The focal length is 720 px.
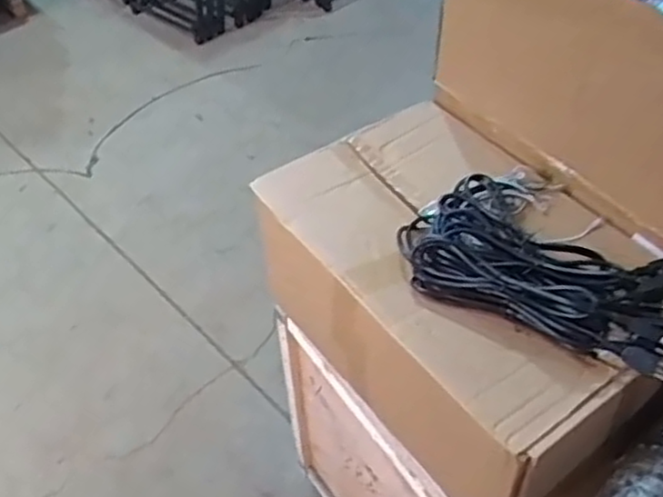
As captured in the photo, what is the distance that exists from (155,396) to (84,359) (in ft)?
0.76

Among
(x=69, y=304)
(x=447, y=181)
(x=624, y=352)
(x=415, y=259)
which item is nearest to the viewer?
(x=624, y=352)

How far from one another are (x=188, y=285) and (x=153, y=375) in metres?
0.31

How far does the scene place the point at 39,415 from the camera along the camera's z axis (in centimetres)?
187.7

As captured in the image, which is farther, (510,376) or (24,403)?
(24,403)

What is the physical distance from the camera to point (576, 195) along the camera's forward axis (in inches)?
37.85

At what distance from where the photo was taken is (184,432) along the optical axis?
74.35 inches

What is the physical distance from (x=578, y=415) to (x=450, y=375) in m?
0.14

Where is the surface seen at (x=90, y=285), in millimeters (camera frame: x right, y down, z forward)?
(-707, 109, 2117)

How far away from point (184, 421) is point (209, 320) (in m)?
0.32

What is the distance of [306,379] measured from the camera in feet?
4.30

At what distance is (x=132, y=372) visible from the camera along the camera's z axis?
1.99 meters

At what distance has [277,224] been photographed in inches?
39.78

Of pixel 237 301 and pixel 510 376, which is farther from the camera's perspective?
pixel 237 301

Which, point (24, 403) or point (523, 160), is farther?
point (24, 403)

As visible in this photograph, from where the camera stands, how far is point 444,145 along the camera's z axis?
1.07m

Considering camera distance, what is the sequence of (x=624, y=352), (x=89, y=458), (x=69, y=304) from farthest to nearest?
(x=69, y=304), (x=89, y=458), (x=624, y=352)

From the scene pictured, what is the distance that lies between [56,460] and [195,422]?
0.35 metres

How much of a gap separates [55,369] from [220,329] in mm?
457

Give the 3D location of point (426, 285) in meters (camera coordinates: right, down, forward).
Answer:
(0.116, 0.045, 0.875)

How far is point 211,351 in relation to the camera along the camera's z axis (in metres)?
2.03

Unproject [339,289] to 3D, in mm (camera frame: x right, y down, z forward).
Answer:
(11, 53, 923)

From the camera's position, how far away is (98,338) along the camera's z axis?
203.4 centimetres
